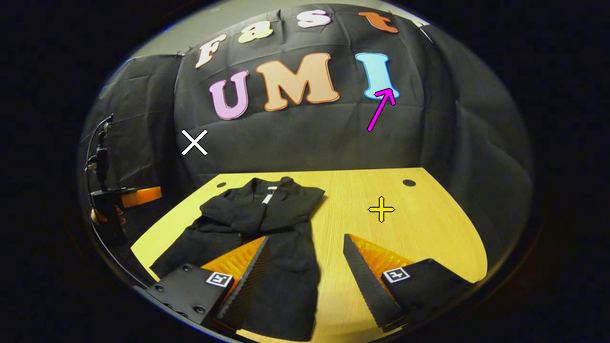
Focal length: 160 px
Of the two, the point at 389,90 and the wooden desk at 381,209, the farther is the point at 389,90.
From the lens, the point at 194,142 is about 0.872 metres away.
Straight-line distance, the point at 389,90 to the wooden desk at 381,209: 0.580 metres.
